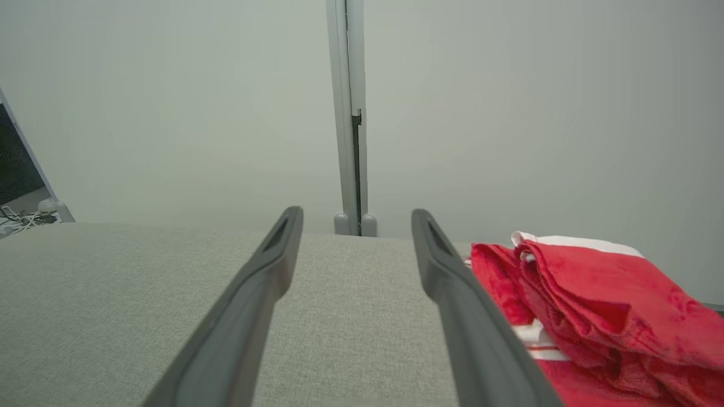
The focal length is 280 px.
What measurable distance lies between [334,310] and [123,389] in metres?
0.186

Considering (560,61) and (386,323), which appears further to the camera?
(560,61)

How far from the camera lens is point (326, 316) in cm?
27.6

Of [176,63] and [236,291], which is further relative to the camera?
[176,63]

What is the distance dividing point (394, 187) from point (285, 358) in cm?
48.6

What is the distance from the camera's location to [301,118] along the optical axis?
628mm

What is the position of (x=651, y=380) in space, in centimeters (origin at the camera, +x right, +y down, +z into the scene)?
(20.2, 12.6, 17.8)

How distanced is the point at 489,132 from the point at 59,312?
71.4 centimetres

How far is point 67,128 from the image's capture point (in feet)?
2.492

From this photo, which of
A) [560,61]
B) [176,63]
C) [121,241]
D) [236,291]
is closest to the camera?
[236,291]

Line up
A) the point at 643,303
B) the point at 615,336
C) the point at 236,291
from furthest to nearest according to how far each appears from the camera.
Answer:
1. the point at 643,303
2. the point at 615,336
3. the point at 236,291

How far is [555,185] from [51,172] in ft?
4.760

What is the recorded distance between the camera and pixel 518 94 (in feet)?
1.740

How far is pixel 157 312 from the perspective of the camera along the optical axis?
11.28 inches

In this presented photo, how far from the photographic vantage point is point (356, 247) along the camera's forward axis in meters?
0.399

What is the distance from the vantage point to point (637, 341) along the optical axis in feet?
0.540

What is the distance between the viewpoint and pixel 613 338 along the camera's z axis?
16.9 centimetres

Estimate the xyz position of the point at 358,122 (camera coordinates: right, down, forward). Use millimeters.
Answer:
(-6, -173, 618)

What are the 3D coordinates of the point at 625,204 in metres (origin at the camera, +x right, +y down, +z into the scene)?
(0.576, 0.010, 0.583)

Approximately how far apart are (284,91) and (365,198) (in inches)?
12.06

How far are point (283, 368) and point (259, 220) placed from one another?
1.978 ft

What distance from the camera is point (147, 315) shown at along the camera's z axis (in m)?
0.283

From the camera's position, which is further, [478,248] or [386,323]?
[478,248]
